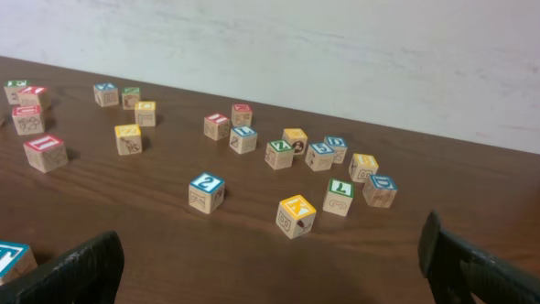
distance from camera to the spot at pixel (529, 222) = 42 centimeters.
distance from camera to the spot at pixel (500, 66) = 54 centimeters.
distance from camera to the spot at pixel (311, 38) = 55 centimeters.
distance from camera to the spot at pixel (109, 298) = 9 centimeters.
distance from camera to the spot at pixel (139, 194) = 35 centimeters.
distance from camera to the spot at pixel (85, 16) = 58 centimeters.
